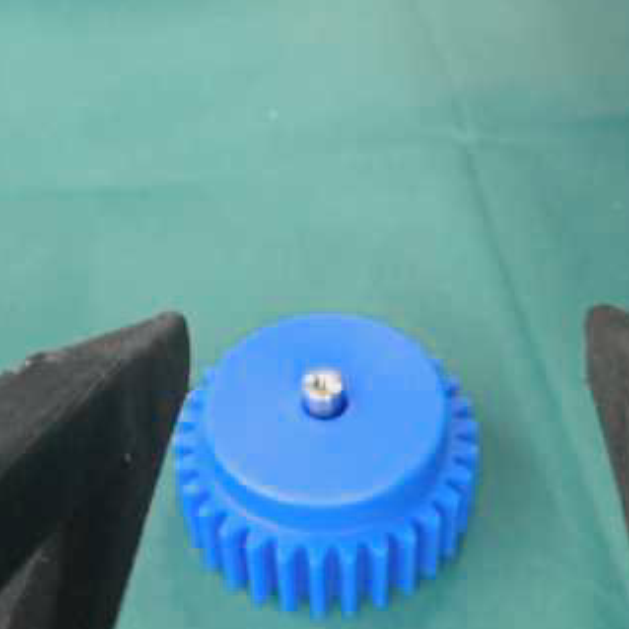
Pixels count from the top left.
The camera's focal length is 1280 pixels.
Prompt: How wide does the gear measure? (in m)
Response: 0.088

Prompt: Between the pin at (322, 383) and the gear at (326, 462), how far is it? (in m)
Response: 0.026

